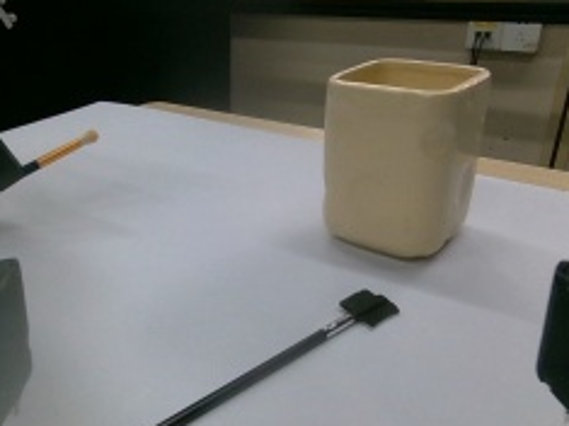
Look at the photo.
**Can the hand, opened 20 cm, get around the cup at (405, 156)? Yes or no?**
yes

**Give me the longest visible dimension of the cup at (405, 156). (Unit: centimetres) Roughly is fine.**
14 cm

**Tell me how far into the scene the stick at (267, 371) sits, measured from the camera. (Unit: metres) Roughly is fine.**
0.26 m

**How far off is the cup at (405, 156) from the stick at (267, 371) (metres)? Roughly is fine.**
0.15 m

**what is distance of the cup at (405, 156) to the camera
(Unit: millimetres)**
304 mm

